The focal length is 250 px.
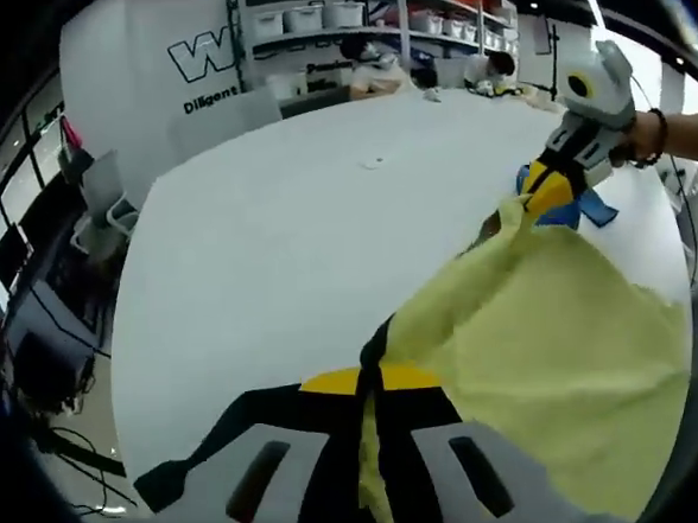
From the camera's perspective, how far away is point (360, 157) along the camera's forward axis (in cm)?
42.5

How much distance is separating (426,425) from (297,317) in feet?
0.530

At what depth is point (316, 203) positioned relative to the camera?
33.0 cm

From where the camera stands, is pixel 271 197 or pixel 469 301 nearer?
pixel 469 301

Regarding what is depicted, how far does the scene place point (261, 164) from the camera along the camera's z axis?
47.9cm

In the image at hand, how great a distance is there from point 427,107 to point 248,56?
4.827 ft

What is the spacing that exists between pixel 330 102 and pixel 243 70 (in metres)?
0.901

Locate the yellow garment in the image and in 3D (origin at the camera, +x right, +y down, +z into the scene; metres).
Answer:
(549, 336), at (0.154, 0.060, 0.143)

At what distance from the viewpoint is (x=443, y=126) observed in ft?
1.743

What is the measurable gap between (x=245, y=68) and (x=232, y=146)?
5.779ft

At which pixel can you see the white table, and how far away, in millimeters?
(289, 241), 282 millimeters

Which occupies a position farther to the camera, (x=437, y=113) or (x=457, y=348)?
(x=437, y=113)

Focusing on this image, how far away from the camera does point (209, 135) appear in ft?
2.466

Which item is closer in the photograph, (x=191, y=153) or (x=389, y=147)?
(x=389, y=147)

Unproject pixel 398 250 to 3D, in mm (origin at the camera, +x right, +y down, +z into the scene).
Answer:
(49, -11, 247)

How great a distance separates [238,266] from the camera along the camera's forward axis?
0.265 metres

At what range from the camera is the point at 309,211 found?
0.318 metres

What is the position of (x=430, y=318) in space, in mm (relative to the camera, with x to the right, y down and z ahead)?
(47, 34, 139)

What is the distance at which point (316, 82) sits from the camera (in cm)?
171.9
